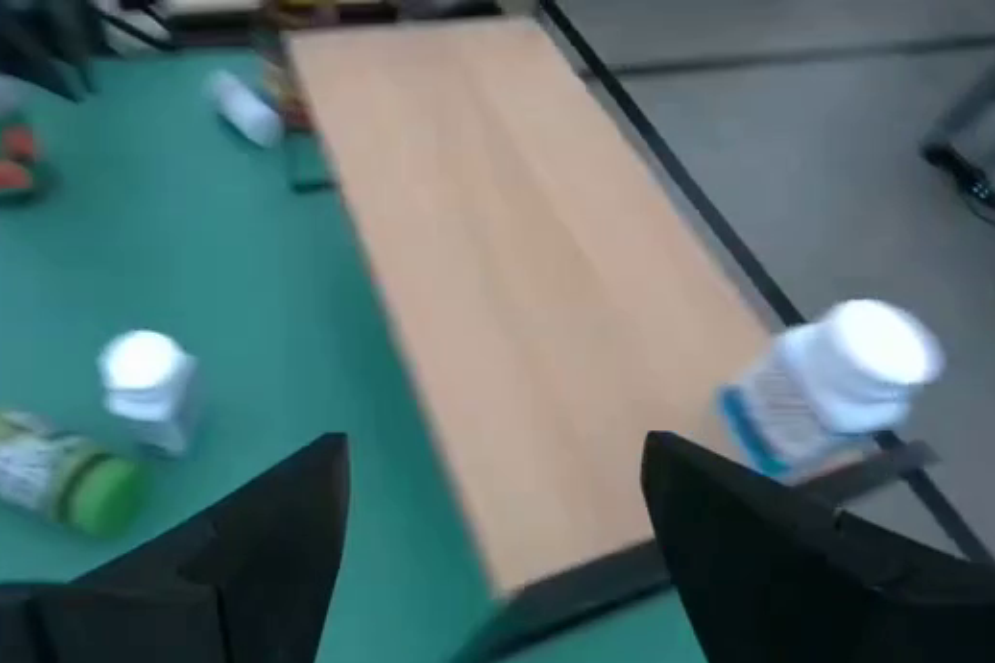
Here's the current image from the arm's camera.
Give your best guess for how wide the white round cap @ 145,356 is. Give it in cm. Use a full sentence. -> The white round cap @ 145,356 is roughly 4.4 cm across.
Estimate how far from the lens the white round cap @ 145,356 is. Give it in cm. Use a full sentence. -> The distance from the camera to the white round cap @ 145,356 is 34.7 cm.
